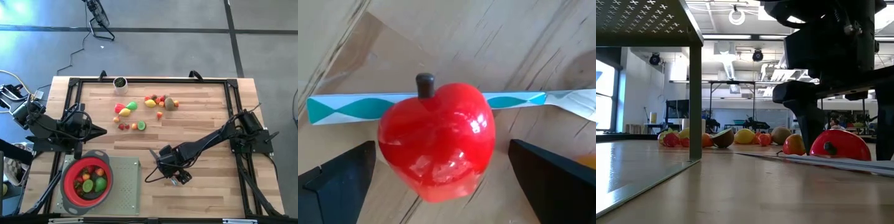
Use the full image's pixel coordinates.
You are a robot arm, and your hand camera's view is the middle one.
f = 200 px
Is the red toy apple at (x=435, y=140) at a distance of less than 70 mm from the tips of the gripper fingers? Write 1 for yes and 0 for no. 1
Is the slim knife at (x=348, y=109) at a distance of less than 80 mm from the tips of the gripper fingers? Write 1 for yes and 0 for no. 1
